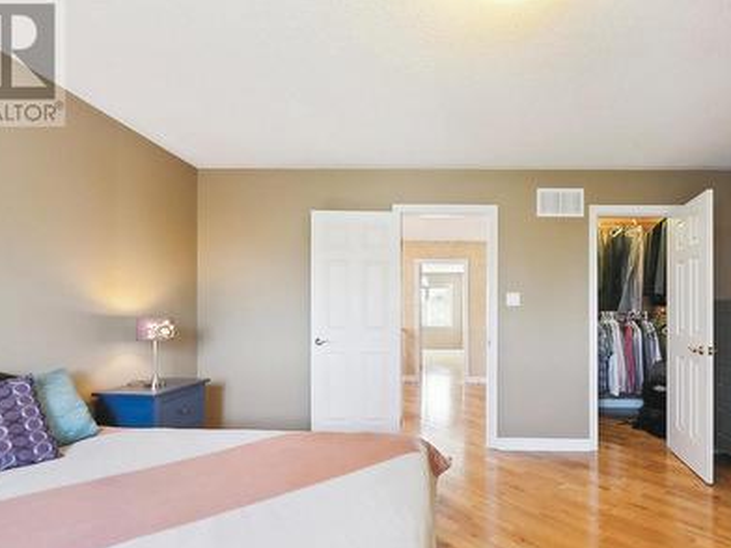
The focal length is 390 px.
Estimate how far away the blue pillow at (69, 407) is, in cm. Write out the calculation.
Edges: (48, 371), (80, 441)
Actual span ≈ 35.0 cm
Span in pixels = √((80 - 48)² + (441 - 371)²) = 77 px
Distance from the camera = focal length × actual span / span in pixels = 390 × 35.0 / 77 = 177.3 cm
